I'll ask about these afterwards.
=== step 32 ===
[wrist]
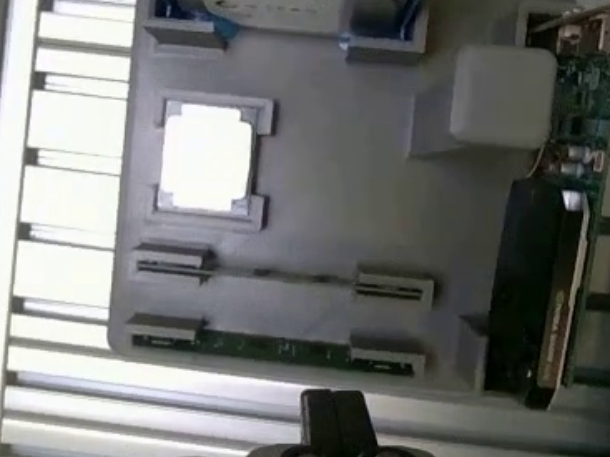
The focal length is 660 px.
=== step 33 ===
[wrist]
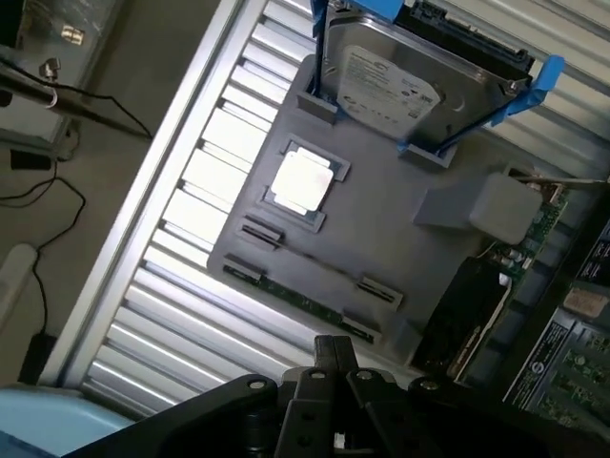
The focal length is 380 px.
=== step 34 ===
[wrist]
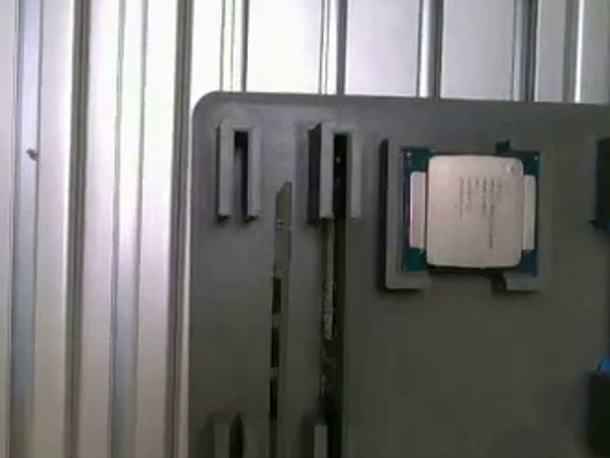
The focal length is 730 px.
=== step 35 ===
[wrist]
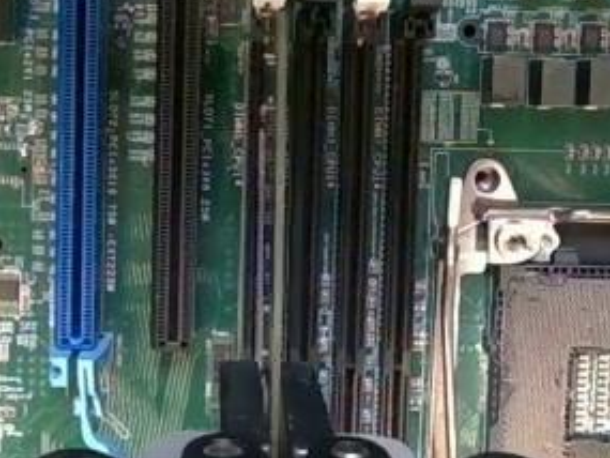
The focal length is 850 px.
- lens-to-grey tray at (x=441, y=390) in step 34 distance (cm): 29.2
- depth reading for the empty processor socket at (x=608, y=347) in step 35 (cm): 19.8
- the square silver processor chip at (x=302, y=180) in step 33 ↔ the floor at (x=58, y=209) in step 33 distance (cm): 126.4
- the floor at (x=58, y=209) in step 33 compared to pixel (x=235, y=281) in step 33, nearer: pixel (x=235, y=281) in step 33
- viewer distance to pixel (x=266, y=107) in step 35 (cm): 18.2
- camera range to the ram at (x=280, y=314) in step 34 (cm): 28.2
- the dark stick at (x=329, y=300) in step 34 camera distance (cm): 28.2
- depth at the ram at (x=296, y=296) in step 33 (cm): 31.9
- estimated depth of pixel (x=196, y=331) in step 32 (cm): 31.9
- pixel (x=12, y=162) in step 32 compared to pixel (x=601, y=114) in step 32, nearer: pixel (x=601, y=114) in step 32
